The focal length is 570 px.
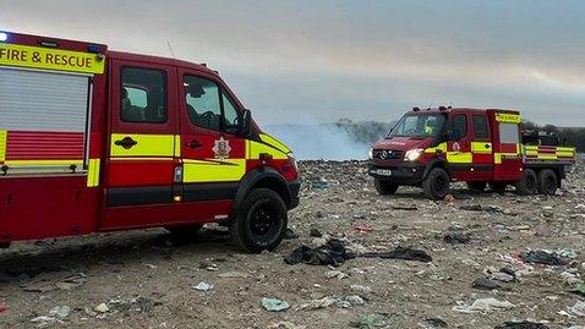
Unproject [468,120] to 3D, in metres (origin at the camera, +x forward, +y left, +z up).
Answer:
(14.47, -4.47, 1.16)

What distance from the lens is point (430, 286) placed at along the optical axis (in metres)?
5.97

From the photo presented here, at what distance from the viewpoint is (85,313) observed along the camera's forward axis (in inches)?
193

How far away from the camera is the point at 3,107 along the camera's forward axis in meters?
5.07

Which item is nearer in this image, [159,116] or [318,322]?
[318,322]

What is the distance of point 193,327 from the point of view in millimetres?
4587

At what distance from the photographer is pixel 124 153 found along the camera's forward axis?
19.4 feet

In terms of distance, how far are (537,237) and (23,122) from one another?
295 inches

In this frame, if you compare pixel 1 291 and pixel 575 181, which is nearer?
pixel 1 291

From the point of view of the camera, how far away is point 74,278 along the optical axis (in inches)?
236

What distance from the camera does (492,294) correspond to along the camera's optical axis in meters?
5.76

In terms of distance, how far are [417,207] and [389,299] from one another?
7.23 meters

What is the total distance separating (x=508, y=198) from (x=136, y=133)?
11.7 meters

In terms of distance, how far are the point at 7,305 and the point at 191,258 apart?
88.0 inches

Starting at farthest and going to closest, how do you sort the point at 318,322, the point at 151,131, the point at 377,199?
the point at 377,199 → the point at 151,131 → the point at 318,322

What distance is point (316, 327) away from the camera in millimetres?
4673

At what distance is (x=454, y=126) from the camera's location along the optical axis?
14.1m

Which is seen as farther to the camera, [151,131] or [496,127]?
[496,127]

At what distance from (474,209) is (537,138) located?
533cm

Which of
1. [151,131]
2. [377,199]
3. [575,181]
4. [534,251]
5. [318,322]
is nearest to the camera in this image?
[318,322]

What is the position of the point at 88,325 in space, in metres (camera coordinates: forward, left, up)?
(4.61, 1.59, -1.24)

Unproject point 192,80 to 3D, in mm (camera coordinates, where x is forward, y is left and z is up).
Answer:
(6631, 1182, 1010)

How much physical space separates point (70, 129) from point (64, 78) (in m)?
0.49
